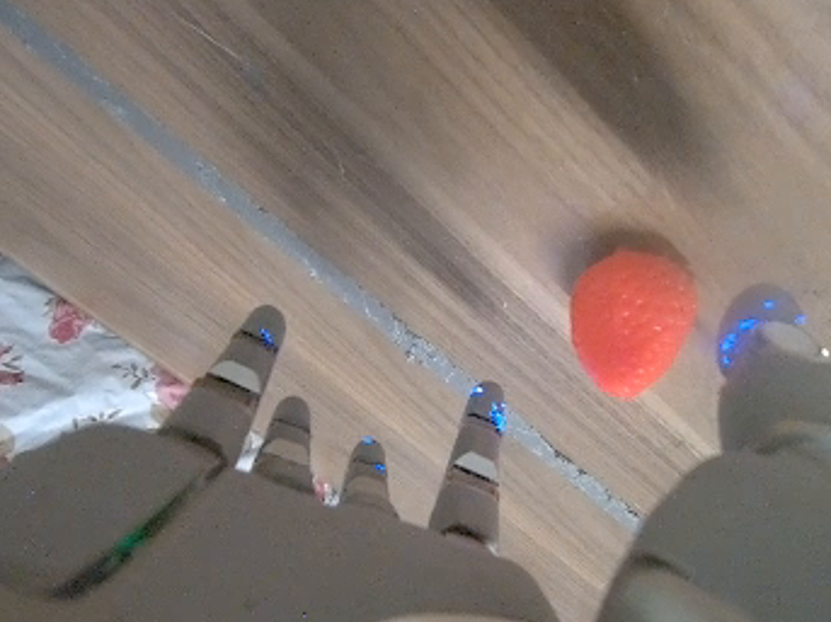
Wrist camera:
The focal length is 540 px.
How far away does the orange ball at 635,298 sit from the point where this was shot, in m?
Approx. 0.169 meters.
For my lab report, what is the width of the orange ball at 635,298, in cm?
Approx. 3.6 centimeters.
